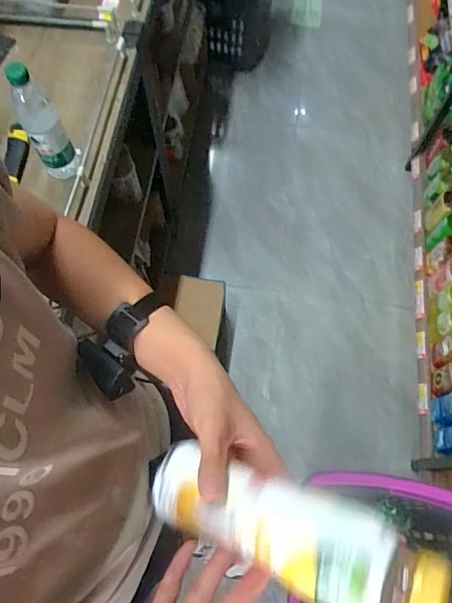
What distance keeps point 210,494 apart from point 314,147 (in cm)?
186.0

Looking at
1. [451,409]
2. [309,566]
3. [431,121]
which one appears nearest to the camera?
[309,566]

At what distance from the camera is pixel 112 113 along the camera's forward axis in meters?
0.929

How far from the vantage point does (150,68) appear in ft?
3.866

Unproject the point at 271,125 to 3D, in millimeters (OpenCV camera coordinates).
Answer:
(200, -785, 2018)

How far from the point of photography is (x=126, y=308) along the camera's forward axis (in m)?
0.449

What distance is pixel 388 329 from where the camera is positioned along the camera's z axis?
170.4cm

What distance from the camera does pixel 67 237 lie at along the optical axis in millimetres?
474

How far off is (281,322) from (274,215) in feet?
1.453

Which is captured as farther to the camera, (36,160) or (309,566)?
(36,160)

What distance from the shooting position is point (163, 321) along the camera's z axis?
0.444m

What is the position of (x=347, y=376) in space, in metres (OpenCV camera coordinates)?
(0.437, 0.268, 1.631)

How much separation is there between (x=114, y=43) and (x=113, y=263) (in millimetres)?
683

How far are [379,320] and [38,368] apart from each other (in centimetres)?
153.8

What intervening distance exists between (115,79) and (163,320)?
27.76 inches

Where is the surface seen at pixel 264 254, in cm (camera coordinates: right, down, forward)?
(14.9, -18.4, 177.9)

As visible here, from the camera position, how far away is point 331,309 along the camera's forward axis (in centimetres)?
167.5

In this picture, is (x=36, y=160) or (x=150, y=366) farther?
(x=36, y=160)

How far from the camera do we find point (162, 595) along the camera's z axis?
369 millimetres

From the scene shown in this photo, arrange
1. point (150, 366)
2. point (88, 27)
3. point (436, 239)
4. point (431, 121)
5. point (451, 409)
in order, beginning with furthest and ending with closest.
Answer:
point (431, 121) > point (436, 239) > point (451, 409) > point (88, 27) > point (150, 366)

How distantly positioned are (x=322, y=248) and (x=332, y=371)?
47.3 centimetres

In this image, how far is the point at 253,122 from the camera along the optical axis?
2008 mm

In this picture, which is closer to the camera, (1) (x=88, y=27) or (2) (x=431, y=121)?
(1) (x=88, y=27)
